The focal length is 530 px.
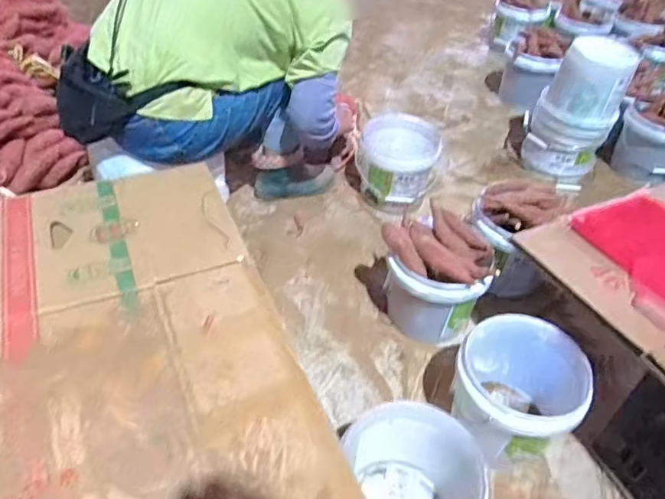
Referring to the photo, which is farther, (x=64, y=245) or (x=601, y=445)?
(x=601, y=445)

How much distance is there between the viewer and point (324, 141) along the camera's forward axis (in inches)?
51.50

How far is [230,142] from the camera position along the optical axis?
121.0 cm

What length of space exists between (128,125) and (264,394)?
692 millimetres

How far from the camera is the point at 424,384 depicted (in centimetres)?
108.4

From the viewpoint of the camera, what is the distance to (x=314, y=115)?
1.202 metres

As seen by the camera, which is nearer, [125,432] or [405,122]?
[125,432]

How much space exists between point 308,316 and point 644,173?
1189 mm

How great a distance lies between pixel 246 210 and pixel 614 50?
1074mm

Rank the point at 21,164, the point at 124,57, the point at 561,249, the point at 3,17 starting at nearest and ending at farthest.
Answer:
the point at 561,249
the point at 124,57
the point at 21,164
the point at 3,17

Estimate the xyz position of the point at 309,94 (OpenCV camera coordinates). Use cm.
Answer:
(-5.1, -34.2, 117.5)

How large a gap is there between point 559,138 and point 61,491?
4.958 feet

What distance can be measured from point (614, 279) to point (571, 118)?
803 mm

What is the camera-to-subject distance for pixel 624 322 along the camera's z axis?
82.4 cm

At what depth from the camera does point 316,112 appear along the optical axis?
120.0cm

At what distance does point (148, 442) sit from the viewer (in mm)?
618

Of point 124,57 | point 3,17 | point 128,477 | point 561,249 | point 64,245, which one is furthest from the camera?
point 3,17

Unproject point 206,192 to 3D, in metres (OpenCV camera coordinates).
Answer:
(-0.234, -0.106, 0.987)

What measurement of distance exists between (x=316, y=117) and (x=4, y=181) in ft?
2.710

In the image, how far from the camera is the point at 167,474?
593mm

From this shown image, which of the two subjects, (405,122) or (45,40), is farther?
(45,40)

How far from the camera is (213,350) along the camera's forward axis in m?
0.720

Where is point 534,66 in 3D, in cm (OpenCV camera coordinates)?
(70.7, -63.9, 186.4)
